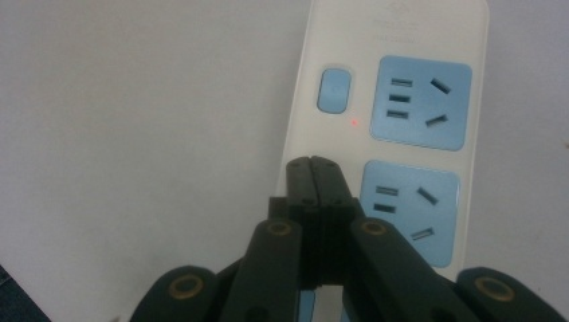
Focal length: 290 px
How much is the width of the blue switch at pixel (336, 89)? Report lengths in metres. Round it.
0.01m

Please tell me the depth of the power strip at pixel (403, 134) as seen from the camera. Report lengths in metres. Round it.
0.11m

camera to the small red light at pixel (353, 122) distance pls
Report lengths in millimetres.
112mm

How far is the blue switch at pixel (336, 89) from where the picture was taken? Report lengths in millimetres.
114mm

